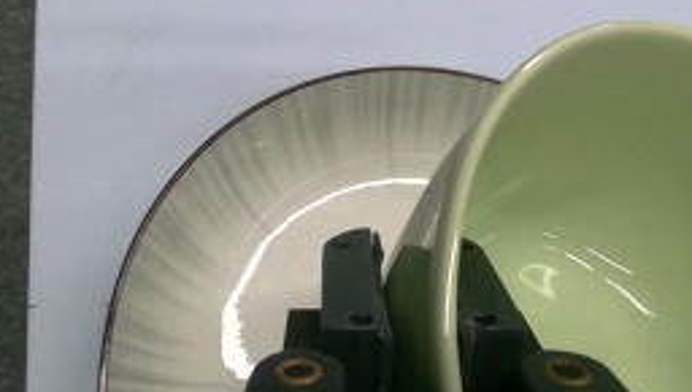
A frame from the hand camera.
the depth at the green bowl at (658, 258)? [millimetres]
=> 142 millimetres
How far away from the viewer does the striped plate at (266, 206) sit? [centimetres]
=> 16.6 centimetres
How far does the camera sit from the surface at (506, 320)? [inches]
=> 2.9 inches
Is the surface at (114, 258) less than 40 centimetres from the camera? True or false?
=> True
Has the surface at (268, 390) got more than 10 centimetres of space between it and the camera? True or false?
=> False
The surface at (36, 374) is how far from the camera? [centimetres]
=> 14.1 centimetres
